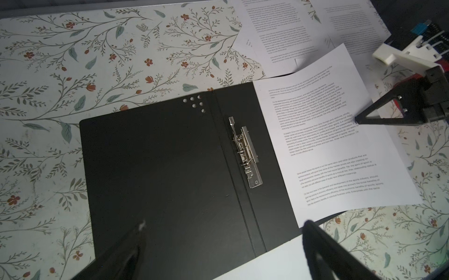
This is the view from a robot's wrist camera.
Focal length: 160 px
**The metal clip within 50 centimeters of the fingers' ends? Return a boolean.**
true

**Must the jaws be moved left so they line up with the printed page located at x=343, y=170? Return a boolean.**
false

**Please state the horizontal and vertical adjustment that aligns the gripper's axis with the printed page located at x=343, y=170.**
right 25.0 centimeters, down 11.2 centimeters

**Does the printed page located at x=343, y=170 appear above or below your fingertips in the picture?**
above

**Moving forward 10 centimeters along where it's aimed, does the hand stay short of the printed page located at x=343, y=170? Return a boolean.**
true

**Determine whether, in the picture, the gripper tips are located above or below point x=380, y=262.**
above

